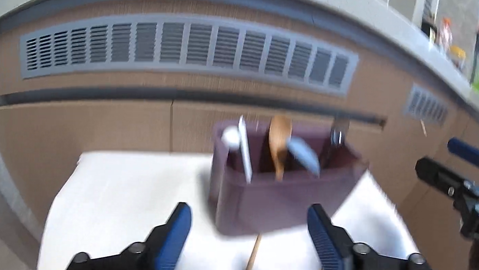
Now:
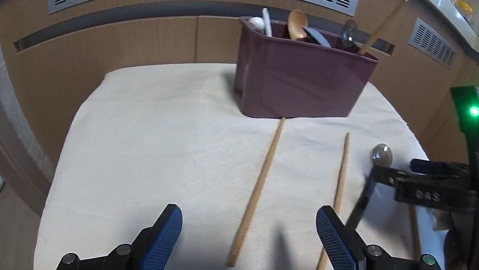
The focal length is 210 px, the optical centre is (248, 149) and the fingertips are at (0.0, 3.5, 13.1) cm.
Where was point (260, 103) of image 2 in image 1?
[236, 221]
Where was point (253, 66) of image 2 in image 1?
[227, 188]
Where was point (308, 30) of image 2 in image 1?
[291, 144]
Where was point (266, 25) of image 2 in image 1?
[242, 142]
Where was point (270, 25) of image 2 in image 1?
[246, 141]
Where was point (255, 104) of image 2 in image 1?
[231, 223]
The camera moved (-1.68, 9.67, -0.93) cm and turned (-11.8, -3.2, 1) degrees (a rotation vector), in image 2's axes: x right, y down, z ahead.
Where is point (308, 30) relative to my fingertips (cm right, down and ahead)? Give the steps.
Same point in image 1: (291, 144)
Lens distortion: too large to triangulate
Depth ≈ 21.8 cm
Right of the camera ≈ 7.3 cm
Down from the camera ≈ -14.3 cm
From the fingertips = (right, down, depth) - fingertips = (7.3, -14.3, 21.8) - (0.0, 3.5, 13.1) = (7.3, -17.8, 8.7) cm
Between the fingers? no
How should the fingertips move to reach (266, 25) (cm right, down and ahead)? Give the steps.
Same point in image 1: (242, 142)
Lens distortion: too large to triangulate
Depth ≈ 22.1 cm
Right of the camera ≈ 2.2 cm
Down from the camera ≈ -14.9 cm
From the fingertips = (right, down, depth) - fingertips = (2.2, -14.9, 22.1) - (0.0, 3.5, 13.1) = (2.2, -18.4, 9.0) cm
Between the fingers? no
